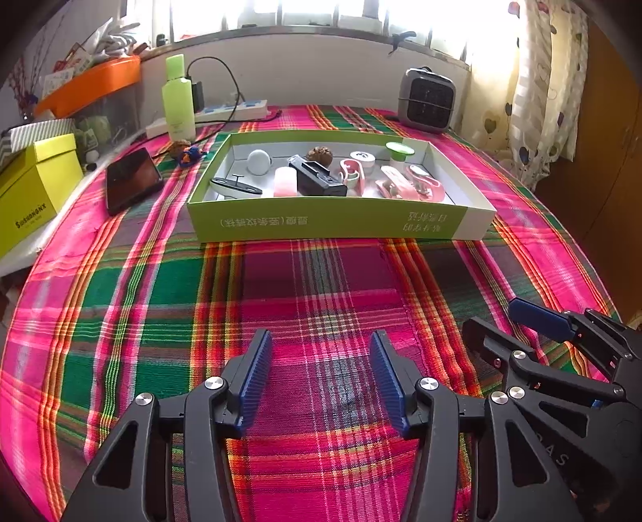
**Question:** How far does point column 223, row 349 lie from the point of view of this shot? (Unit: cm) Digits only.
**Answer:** 12.1

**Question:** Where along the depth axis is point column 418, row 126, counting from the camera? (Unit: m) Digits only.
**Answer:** 0.411

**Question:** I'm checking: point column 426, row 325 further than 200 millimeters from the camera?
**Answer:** No.

